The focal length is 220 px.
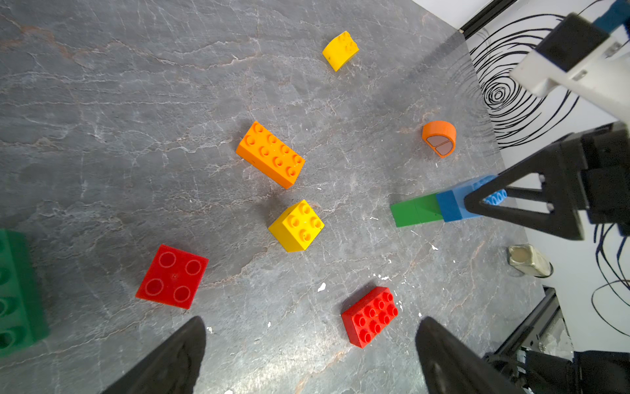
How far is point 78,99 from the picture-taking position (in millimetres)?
167

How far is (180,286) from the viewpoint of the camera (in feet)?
0.46

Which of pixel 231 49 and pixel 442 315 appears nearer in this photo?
pixel 231 49

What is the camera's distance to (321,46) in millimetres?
320

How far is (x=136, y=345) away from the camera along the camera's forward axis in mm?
154

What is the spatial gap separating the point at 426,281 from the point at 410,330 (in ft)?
0.23

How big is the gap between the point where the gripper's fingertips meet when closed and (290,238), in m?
0.11

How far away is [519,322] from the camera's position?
446 millimetres

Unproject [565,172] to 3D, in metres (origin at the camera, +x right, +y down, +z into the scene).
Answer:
(0.175, -0.018, 0.152)

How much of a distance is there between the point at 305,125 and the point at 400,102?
0.22m

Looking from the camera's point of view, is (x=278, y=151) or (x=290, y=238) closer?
(x=290, y=238)

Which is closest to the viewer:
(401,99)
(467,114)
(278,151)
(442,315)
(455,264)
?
(278,151)

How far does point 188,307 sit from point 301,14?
361 millimetres

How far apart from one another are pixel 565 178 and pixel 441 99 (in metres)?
0.40

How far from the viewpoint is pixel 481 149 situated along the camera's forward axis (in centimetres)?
54.0

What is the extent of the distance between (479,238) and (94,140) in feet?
1.89

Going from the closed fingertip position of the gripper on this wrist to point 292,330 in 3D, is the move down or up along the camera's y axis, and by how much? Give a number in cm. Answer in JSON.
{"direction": "down", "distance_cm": 6.7}

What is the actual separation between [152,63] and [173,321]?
208 millimetres

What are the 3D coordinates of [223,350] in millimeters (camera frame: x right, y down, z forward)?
(-72, 115, 179)

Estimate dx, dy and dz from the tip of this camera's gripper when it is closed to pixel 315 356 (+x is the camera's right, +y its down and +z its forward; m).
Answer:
(0.003, 0.095, 0.122)

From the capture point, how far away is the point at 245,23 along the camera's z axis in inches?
10.25

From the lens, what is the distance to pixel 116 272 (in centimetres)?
15.7

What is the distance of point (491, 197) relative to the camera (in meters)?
0.22

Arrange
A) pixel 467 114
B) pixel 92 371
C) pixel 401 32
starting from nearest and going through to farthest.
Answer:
pixel 92 371 → pixel 401 32 → pixel 467 114

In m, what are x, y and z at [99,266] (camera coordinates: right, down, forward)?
(-0.149, 0.043, 0.153)

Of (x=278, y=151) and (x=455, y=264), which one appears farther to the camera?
(x=455, y=264)

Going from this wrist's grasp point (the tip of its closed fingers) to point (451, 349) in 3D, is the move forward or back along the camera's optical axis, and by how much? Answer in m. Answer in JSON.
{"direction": "back", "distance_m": 0.022}
